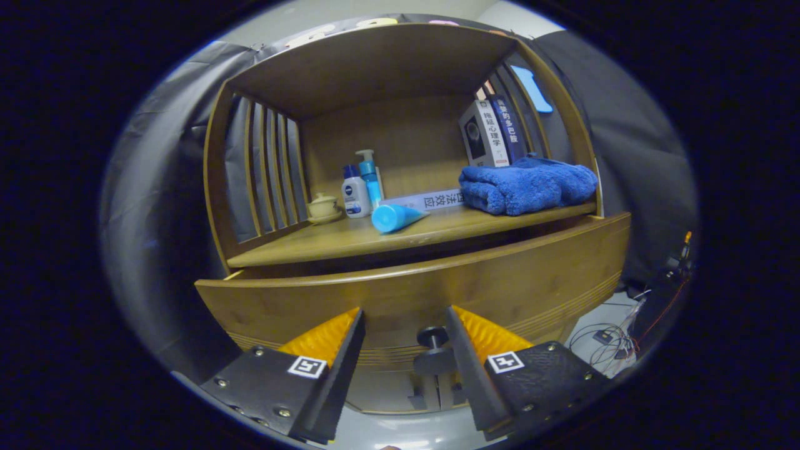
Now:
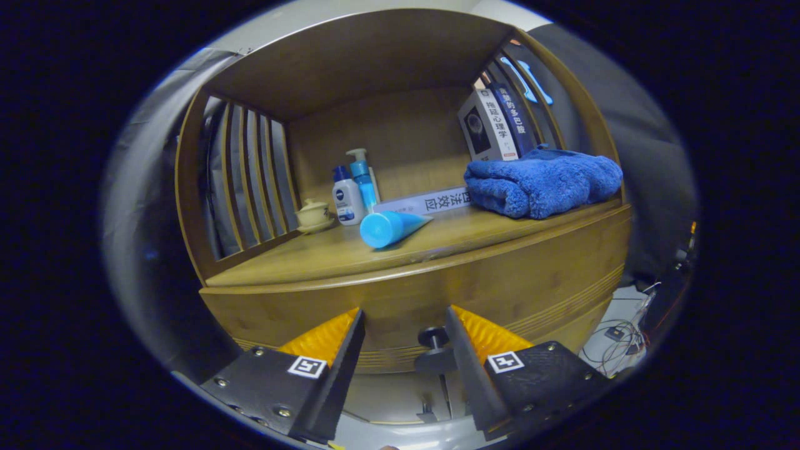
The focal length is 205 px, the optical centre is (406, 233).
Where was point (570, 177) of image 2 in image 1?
[542, 183]
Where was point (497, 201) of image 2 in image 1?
[482, 201]
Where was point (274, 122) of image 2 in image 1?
[289, 121]
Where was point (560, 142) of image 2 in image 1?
[547, 151]
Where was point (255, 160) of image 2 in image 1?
[272, 155]
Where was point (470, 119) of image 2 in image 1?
[469, 127]
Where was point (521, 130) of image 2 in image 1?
[514, 139]
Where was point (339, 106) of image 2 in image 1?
[351, 108]
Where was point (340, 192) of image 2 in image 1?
[349, 188]
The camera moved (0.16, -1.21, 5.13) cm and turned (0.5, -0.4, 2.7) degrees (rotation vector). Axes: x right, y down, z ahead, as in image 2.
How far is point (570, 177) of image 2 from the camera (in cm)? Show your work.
Same point in image 1: (542, 183)
Lens distortion: too large to triangulate
Depth by eye ≈ 13.2 cm
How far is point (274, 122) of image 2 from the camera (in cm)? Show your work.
Same point in image 1: (289, 121)
Lens distortion: too large to triangulate
Depth by eye ≈ 37.1 cm
